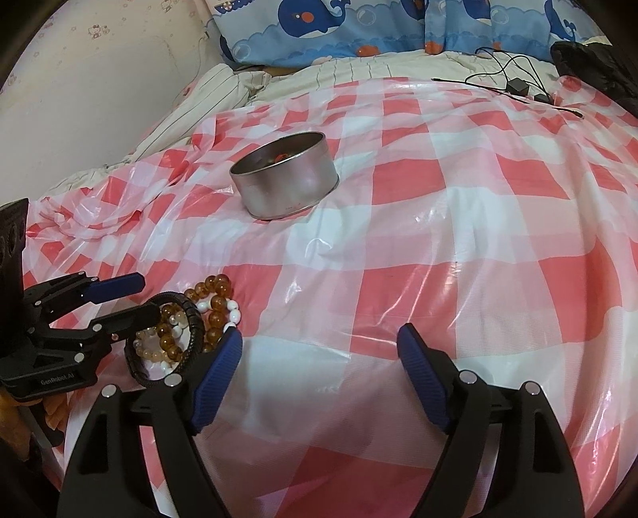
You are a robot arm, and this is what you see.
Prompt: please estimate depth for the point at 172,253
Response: Roughly 21.1 centimetres.

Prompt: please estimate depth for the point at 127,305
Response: Roughly 18.4 centimetres.

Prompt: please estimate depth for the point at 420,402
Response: Roughly 7.9 centimetres.

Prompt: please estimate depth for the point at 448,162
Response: Roughly 16.8 centimetres.

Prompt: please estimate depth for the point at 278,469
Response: Roughly 8.1 centimetres.

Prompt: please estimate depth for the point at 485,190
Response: Roughly 13.7 centimetres.

